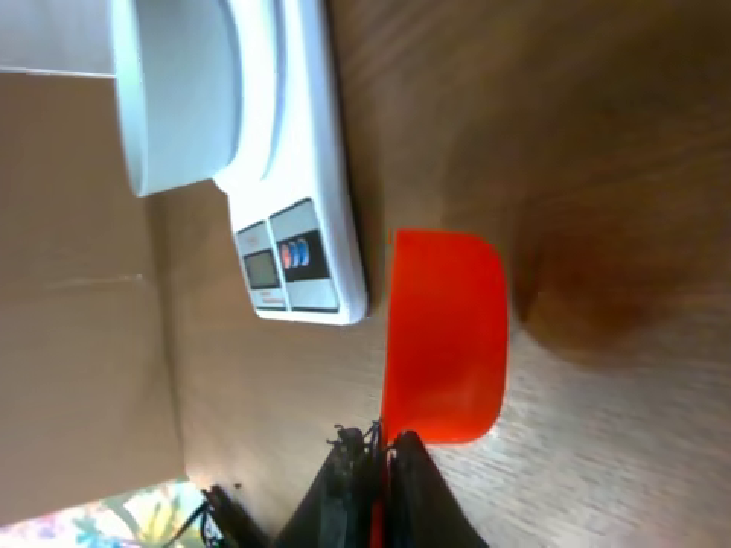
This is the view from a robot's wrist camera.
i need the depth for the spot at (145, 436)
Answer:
Approximately 98.3 cm.
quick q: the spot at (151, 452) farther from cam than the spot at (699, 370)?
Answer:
Yes
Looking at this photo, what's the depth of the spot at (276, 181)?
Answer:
That's 26.5 cm.
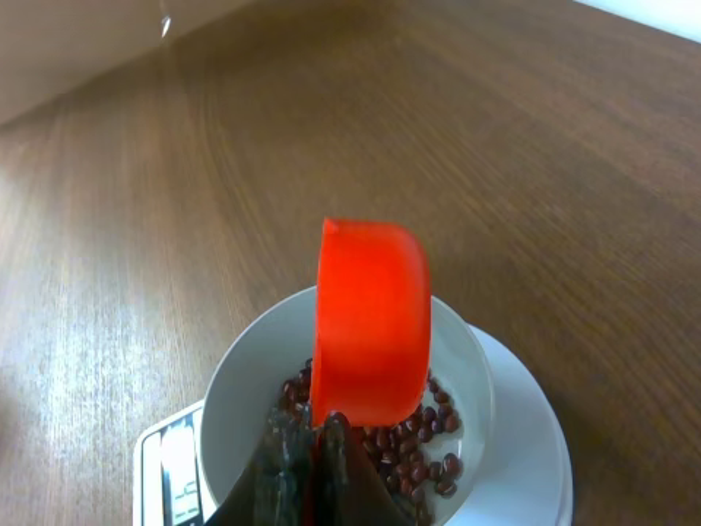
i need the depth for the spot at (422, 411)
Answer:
Approximately 22.1 cm.
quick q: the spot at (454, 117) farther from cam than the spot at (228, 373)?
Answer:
Yes
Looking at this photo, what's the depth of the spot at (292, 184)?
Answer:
That's 43.5 cm.
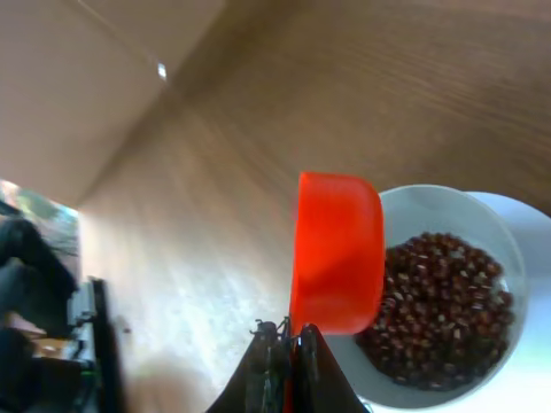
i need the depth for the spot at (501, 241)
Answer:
Approximately 18.1 cm.
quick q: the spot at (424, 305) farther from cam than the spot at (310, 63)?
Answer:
No
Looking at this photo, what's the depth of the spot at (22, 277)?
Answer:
That's 146.4 cm.
